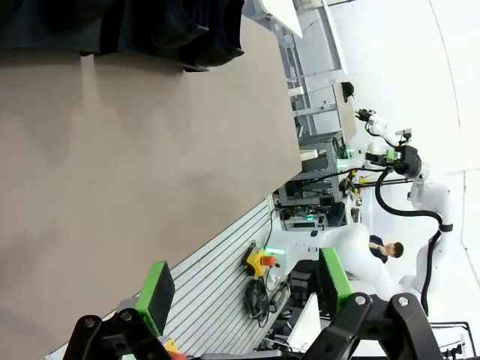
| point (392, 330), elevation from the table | 36.0 cm |
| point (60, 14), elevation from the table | 7.6 cm |
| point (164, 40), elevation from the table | 10.8 cm |
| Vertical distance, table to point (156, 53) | 6.2 cm |
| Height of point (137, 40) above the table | 6.5 cm |
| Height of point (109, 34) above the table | 3.8 cm |
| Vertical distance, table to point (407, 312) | 36.5 cm |
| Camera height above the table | 35.6 cm |
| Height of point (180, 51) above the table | 6.3 cm |
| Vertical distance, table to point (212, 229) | 0.0 cm |
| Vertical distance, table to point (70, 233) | 0.0 cm |
